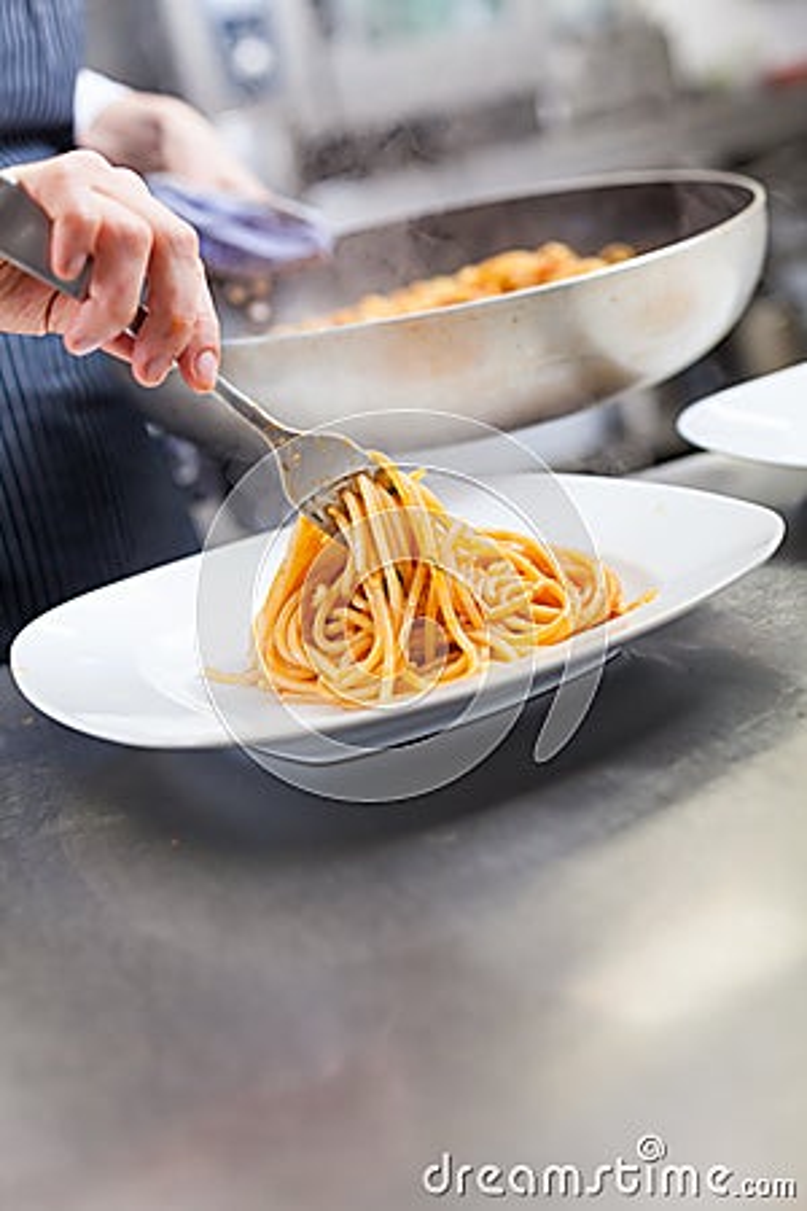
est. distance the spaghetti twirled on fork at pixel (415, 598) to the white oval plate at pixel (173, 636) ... 12.1 centimeters
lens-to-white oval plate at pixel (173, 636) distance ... 106.4 centimeters
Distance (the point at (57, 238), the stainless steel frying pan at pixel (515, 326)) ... 28.9 centimeters
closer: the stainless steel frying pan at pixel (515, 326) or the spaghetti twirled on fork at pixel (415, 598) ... the spaghetti twirled on fork
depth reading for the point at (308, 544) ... 105.2 centimeters
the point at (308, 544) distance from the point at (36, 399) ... 31.9 centimeters
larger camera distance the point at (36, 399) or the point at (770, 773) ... the point at (36, 399)
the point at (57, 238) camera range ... 95.2 centimeters
